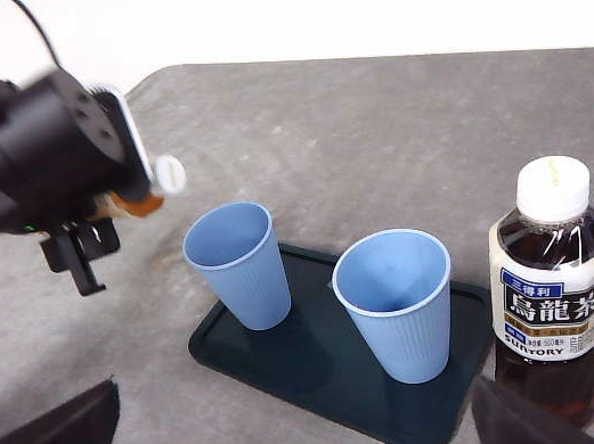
If I widen the canvas only on the side where the cup lies relative to the gripper, do I extend the left or right edge?

right

From the camera's view, the bottle at pixel (553, 249) is on which side of the cup: right or left?

right

Suppose one were moved onto the camera's line of sight to the other, both keeping their distances. Which of the bottle at pixel (553, 249) or the cup would do the blocking?

the bottle

If the robot was trying to centre the bottle at pixel (553, 249), did its aim overshoot to the left?

yes

If the camera's near clipping plane were pushed steadily outward, which of the bottle at pixel (553, 249) or the cup would get clipped first?

the bottle

